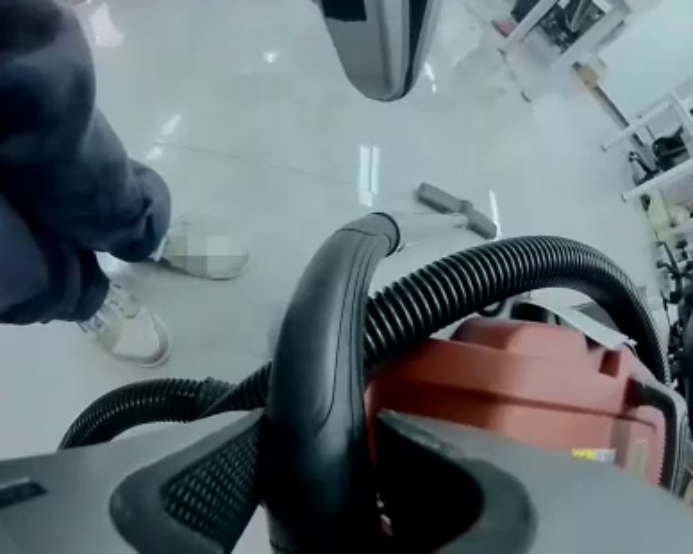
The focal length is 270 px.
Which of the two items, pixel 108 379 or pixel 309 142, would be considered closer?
pixel 108 379

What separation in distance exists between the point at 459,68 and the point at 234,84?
1.082m

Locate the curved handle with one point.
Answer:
(318, 408)

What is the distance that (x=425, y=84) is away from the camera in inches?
35.82

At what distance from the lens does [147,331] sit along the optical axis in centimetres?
37.1

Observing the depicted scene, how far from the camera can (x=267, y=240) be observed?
1.719 feet

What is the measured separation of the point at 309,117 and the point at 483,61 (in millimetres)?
1342

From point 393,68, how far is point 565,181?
4.851ft

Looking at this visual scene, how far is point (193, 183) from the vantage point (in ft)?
1.663

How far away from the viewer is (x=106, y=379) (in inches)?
13.91

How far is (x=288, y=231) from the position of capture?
21.45 inches

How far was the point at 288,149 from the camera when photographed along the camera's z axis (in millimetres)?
605

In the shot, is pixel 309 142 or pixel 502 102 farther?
pixel 502 102

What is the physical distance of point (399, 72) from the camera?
105 mm

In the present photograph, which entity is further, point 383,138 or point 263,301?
point 383,138

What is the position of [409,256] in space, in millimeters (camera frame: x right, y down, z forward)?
(146, -47, 620)

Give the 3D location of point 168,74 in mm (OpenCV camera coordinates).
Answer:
(-485, -576, 565)

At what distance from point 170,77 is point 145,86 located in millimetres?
74
